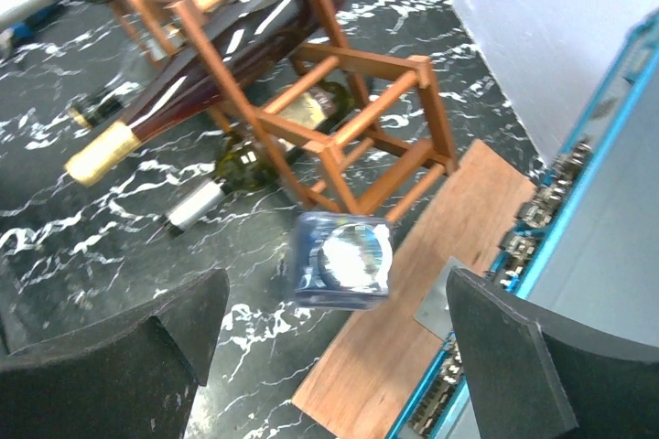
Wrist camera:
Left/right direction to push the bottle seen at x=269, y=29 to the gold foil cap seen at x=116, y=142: left.
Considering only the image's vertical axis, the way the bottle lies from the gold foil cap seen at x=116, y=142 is up.
